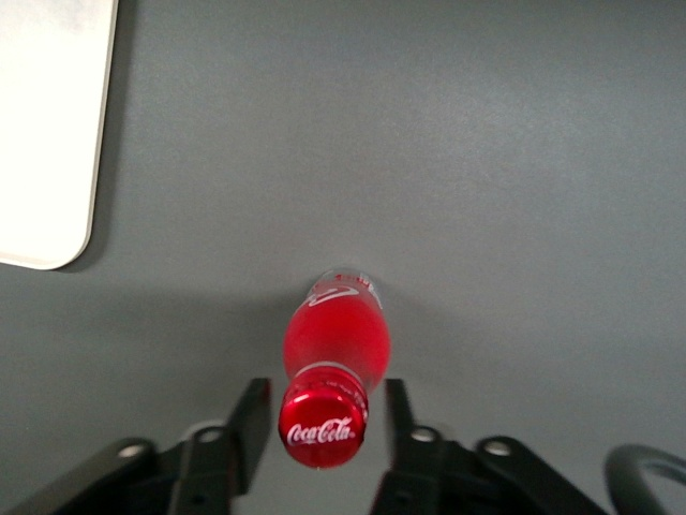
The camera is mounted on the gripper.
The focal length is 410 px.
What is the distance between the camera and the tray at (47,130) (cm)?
28.9 centimeters
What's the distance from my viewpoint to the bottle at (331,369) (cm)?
13.0 centimeters
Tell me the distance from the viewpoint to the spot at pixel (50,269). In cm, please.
30.0 centimeters
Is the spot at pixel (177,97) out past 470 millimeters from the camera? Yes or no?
no
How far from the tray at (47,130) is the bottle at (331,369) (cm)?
29.0 centimeters
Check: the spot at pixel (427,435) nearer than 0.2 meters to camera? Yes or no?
yes
